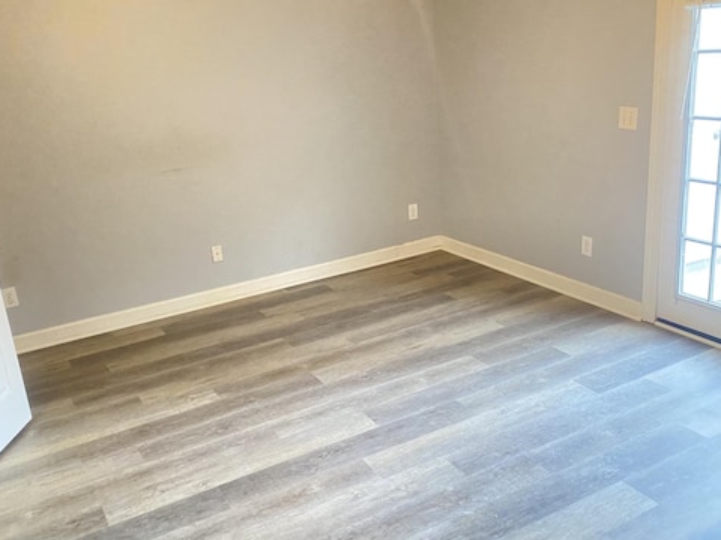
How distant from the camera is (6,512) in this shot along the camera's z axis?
2590mm

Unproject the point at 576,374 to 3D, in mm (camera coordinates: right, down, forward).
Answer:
(1036, 502, 3314)

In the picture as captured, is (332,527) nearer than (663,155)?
Yes

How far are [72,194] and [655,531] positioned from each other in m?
3.37

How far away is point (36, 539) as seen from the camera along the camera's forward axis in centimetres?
243

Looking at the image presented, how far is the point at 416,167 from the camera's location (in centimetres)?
507

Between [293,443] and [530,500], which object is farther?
[293,443]

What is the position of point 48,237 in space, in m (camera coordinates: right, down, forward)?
(-1.78, -0.18, 3.95)

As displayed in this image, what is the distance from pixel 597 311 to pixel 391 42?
226 cm

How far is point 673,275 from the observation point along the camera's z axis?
3.65 metres

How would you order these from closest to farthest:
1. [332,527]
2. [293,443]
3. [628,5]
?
[332,527], [293,443], [628,5]

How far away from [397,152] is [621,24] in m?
1.81

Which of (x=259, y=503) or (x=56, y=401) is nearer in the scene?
(x=259, y=503)

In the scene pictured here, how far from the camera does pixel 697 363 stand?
333 cm

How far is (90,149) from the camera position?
3.94 meters

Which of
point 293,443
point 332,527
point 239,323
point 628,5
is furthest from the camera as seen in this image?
point 239,323

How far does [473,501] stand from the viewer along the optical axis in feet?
8.07

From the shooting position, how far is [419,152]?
5049 mm

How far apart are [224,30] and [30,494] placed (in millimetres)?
2757

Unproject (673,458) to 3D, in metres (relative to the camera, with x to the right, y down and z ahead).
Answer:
(1.19, 0.72, 2.63)

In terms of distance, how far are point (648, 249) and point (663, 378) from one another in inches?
32.5

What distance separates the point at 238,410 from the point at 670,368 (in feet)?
6.79

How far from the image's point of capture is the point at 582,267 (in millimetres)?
4201
